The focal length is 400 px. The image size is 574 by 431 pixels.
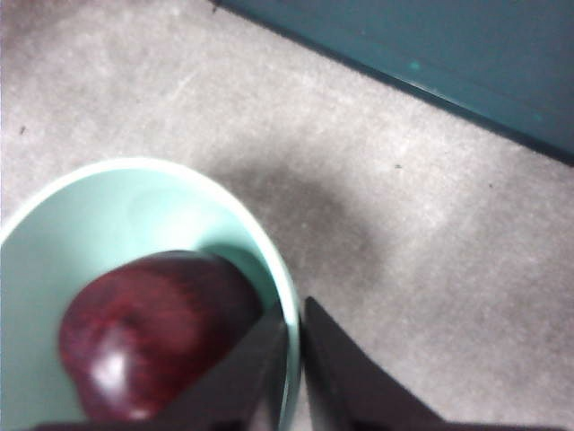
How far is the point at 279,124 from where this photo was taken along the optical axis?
178 millimetres

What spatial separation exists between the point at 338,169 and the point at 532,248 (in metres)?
0.077

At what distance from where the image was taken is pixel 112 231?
15.0 cm

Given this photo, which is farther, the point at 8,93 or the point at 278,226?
the point at 8,93

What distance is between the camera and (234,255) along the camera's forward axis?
15.3 centimetres

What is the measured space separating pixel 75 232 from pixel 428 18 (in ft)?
0.518

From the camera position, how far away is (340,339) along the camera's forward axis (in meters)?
0.094

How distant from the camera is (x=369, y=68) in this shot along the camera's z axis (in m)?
0.167

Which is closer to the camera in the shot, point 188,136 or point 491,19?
point 491,19

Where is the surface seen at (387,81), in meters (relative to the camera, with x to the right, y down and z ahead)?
(0.038, -0.055, 0.167)

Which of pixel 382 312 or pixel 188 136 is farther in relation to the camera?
pixel 188 136

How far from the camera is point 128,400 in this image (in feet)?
0.339

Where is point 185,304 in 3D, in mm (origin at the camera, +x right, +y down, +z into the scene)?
(-32, 26, 117)

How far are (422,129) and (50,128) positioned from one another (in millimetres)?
186

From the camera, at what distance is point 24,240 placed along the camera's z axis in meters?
0.131

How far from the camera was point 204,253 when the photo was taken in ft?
0.459

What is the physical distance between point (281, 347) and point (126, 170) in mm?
74
